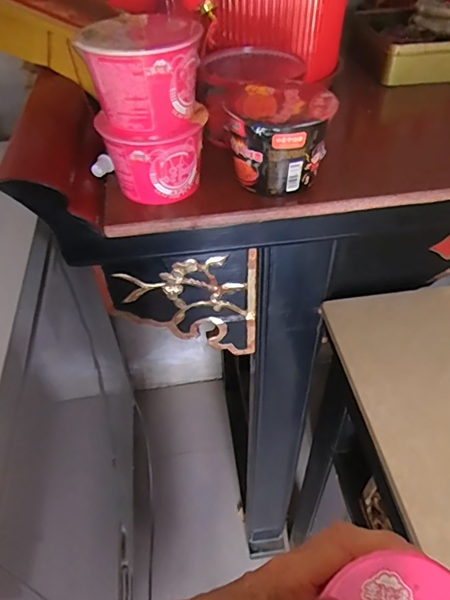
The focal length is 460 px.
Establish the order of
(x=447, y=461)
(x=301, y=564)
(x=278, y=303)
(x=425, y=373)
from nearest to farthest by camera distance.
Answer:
(x=301, y=564)
(x=447, y=461)
(x=425, y=373)
(x=278, y=303)

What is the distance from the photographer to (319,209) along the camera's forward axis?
16.82 inches

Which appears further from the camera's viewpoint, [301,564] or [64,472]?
[64,472]

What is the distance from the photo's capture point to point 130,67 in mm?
337

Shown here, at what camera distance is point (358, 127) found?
813 millimetres

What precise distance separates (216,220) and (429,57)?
1.343 feet

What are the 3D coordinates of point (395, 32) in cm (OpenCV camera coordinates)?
(23.9, -37.6, 64.0)

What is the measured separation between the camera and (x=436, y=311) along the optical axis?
0.543m

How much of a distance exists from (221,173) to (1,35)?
11.84 inches

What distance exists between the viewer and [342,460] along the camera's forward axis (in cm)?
65.7

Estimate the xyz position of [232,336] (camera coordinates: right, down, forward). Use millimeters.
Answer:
(10, 48, 603)

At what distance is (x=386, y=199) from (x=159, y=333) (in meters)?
1.008

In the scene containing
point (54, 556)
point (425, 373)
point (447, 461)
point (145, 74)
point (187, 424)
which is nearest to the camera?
point (145, 74)

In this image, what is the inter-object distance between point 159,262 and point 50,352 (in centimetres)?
98.2

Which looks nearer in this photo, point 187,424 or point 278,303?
point 278,303

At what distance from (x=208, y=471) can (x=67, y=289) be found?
63.5 centimetres

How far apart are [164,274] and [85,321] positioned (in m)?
0.704

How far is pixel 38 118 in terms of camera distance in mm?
477

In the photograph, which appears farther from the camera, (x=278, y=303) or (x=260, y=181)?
(x=278, y=303)

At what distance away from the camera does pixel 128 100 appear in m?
0.355

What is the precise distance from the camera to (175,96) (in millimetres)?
363

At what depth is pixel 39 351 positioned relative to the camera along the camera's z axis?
1332 millimetres

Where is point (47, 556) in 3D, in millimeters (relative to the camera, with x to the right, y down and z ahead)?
(-427, 619, 1097)
